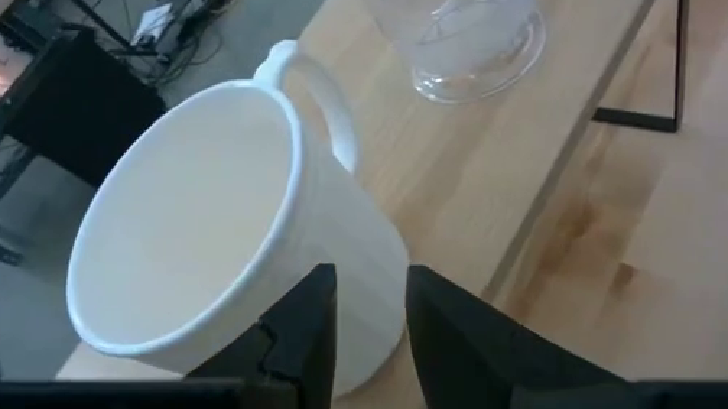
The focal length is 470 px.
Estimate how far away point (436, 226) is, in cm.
19.5
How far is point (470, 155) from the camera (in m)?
0.204
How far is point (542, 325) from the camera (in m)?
0.295
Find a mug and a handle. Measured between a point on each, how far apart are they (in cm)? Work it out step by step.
Mug: pixel (230, 205), depth ≈ 16.9 cm
Handle: pixel (285, 58), depth ≈ 15.9 cm
Gap across the image ≈ 5.4 cm
Depth gap = 16.9 - 15.9 = 1.0 cm
Straight-line distance = sqrt(gap across the image^2 + depth gap^2) = sqrt(5.4^2 + 1.0^2) = 5.5 cm
